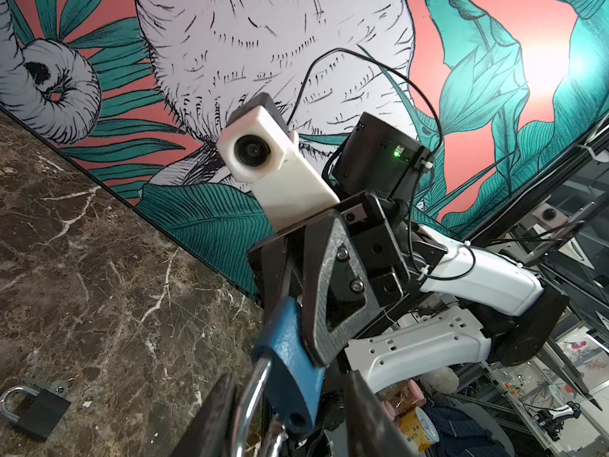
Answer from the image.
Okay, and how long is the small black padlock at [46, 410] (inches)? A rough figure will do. 2 inches.
